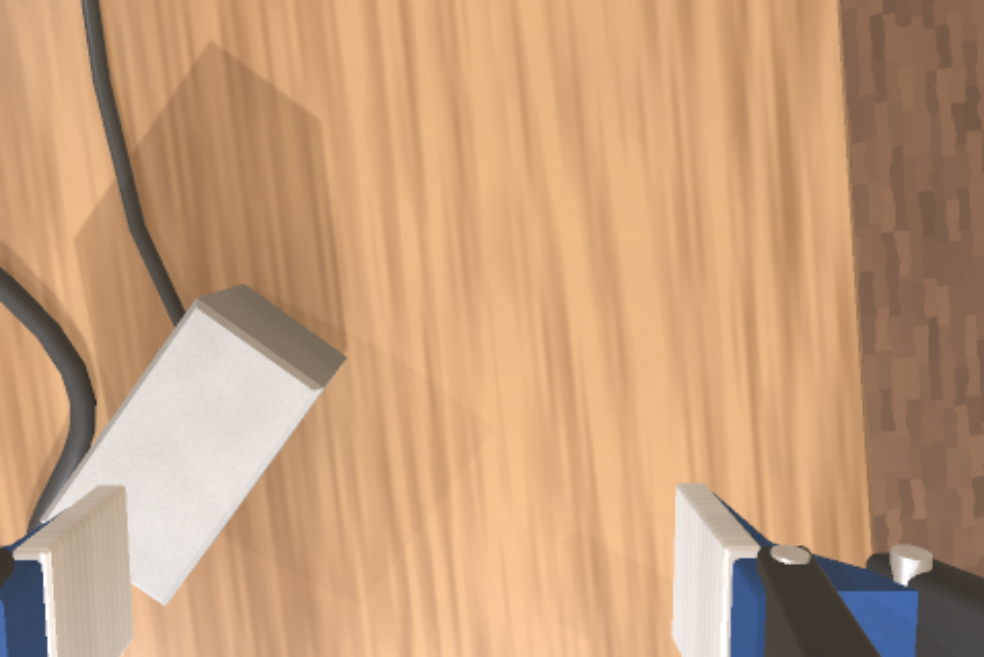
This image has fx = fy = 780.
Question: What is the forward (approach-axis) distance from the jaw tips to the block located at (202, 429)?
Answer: roughly 0.047 m

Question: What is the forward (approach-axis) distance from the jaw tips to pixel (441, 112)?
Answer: roughly 0.092 m

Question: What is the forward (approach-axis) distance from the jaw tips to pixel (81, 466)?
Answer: roughly 0.048 m

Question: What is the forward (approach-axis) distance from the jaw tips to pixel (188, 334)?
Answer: roughly 0.048 m

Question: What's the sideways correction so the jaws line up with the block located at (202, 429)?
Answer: 0.048 m to the left

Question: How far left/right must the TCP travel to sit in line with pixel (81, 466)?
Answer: 0.076 m to the left

